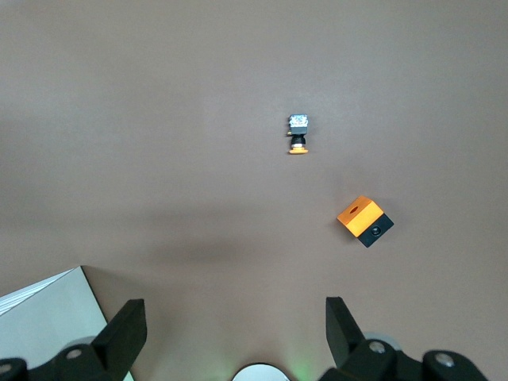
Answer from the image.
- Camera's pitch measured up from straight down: 8°
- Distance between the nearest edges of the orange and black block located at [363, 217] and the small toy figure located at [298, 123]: 142mm
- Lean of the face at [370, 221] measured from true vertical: 89°
